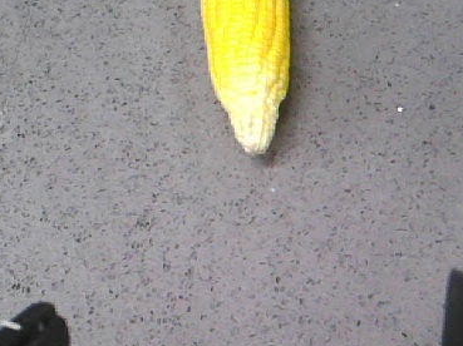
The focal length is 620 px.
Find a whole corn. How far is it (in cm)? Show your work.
Position in the image: (247, 8)
Opposite edges: (202, 24), (291, 18)
Span in pixels = √((291 − 202)² + (24 − 18)²) = 89 px
True span ≈ 4.8 cm
Depth = focal length × true span ÷ span in pixels = 620 × 4.8 ÷ 89 = 33.4 cm
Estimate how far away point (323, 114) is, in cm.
34.0
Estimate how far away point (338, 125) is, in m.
0.336
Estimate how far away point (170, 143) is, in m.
0.330
